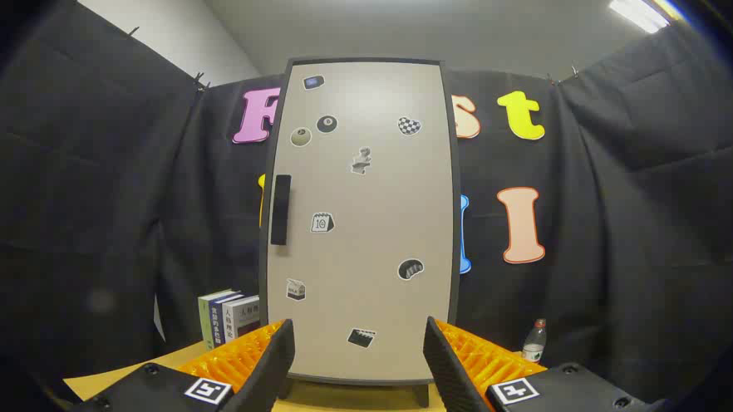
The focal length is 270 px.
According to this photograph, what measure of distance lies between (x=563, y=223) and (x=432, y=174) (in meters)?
0.671

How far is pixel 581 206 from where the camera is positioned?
794 millimetres

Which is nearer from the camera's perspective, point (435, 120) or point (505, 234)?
point (435, 120)

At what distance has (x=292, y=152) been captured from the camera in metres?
0.532

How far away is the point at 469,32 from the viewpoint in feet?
4.883

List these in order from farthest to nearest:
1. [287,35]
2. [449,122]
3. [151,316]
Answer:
1. [287,35]
2. [151,316]
3. [449,122]

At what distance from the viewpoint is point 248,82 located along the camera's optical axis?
1.163 m

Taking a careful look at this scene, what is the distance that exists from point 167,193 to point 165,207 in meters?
0.075

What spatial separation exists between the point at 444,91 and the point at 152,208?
1.203 meters

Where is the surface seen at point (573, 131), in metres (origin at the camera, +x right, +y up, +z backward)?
(0.875, 0.374, -0.866)

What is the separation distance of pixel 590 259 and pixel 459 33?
1.852 m

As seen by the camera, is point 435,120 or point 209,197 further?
point 209,197

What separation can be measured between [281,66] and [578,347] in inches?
111.19

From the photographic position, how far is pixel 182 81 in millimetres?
1004

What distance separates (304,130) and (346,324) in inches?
17.59

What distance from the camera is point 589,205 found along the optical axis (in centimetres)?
78.9

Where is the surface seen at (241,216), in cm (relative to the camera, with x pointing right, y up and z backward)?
(-49.4, -4.3, -99.9)

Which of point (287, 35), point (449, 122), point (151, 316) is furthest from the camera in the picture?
point (287, 35)

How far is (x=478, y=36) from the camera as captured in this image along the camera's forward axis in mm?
1509

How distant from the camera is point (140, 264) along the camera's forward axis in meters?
0.819

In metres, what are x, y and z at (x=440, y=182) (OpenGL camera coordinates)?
(0.144, 0.054, -0.519)

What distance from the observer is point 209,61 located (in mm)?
1348

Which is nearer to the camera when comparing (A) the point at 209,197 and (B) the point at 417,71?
(B) the point at 417,71
